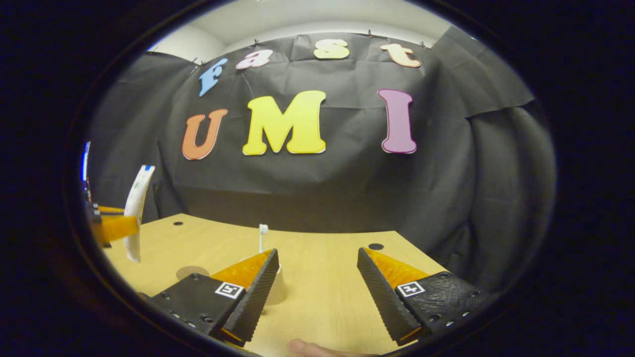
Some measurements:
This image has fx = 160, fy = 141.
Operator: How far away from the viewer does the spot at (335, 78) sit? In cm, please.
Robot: Roughly 53.9 centimetres
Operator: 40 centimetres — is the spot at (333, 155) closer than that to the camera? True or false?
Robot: False
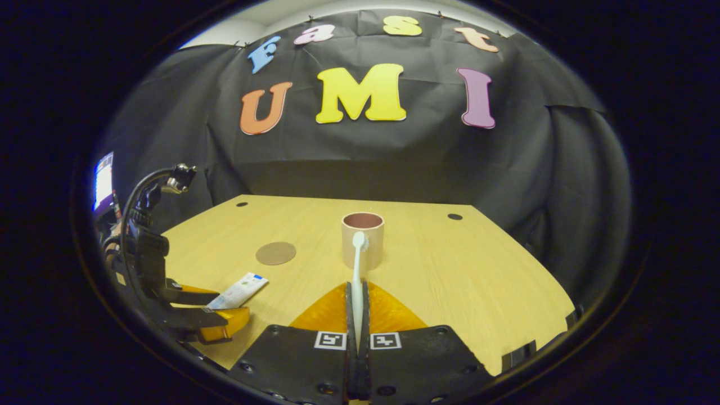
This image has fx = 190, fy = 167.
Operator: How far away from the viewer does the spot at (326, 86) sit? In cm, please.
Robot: Roughly 54.9 centimetres
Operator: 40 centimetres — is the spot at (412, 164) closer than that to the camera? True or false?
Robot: False
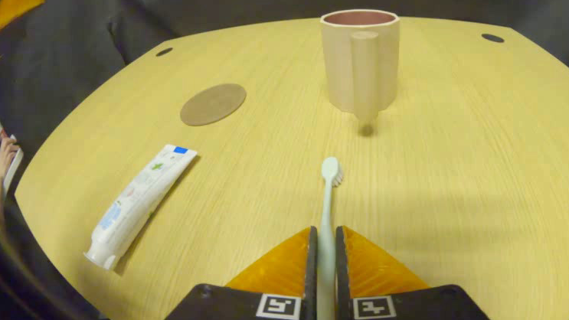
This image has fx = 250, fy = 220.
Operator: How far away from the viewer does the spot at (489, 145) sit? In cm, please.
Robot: Roughly 16.1 centimetres
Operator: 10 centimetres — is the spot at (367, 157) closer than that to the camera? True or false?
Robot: False
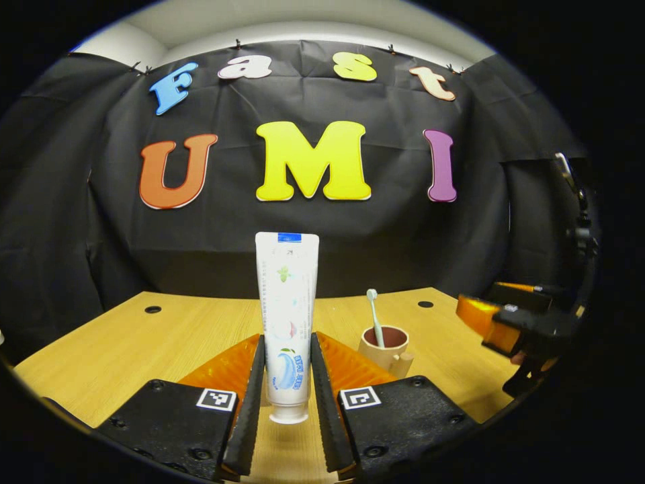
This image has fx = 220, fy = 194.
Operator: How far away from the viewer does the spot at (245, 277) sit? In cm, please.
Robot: Roughly 61.3 centimetres
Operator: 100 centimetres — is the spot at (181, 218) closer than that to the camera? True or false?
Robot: True
